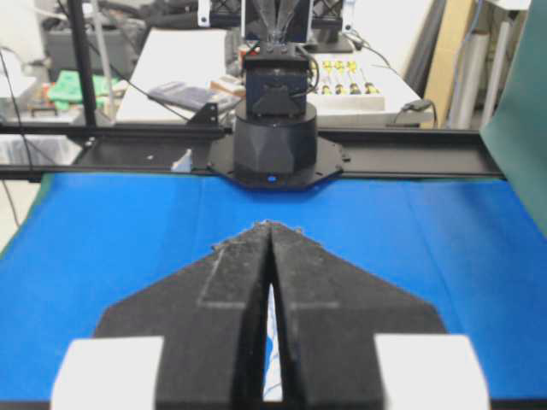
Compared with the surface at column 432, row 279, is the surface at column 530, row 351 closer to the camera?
yes
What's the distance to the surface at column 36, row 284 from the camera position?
That's 56.3 cm.
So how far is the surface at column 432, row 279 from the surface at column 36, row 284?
~41.2 cm
